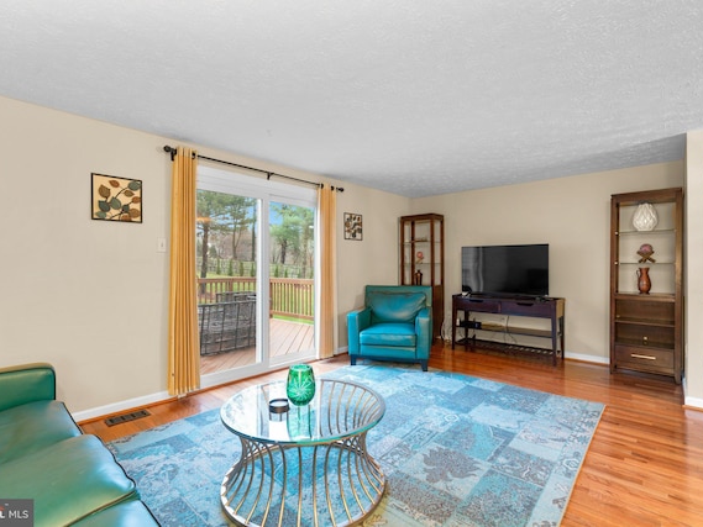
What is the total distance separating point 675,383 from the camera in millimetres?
3727

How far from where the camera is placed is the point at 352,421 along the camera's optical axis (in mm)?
1958

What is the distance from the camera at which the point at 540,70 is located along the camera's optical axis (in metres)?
2.10

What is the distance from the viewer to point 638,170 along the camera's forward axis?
13.9ft

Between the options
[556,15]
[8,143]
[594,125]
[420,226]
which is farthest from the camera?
[420,226]

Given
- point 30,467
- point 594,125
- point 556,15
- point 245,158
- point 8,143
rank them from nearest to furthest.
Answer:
1. point 30,467
2. point 556,15
3. point 8,143
4. point 594,125
5. point 245,158

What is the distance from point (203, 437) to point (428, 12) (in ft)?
9.31

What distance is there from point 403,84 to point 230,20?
1059 millimetres

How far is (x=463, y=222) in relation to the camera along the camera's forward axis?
18.2 feet

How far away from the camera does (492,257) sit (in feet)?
16.3

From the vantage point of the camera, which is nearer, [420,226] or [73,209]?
[73,209]

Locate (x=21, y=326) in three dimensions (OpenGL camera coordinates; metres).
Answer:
(-2.29, -0.44, -2.47)

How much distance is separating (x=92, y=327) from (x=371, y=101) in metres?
2.71

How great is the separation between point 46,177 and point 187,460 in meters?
2.21

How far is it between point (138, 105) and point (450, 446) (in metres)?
3.17

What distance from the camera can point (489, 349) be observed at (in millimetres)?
5045

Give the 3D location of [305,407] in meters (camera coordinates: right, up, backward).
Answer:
(-0.27, -0.86, -2.14)

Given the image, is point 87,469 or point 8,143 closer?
point 87,469

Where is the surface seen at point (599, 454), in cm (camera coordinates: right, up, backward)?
(159, -123, -237)

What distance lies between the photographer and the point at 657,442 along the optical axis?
252 centimetres

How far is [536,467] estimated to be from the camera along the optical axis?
7.22ft

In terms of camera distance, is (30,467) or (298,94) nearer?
(30,467)

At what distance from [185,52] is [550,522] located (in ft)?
9.62
